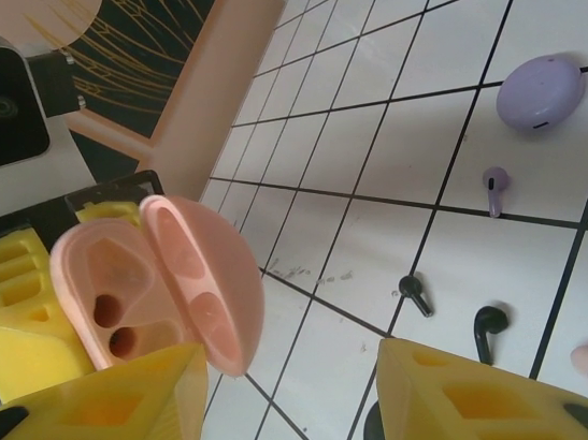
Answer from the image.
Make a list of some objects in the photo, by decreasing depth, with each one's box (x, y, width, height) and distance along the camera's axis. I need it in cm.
1. black earbud: [399, 276, 34, 42]; 29.4 cm
2. purple earbud: [483, 166, 27, 52]; 26.6 cm
3. purple earbud: [497, 56, 87, 76]; 25.3 cm
4. black earbud: [474, 306, 36, 59]; 23.6 cm

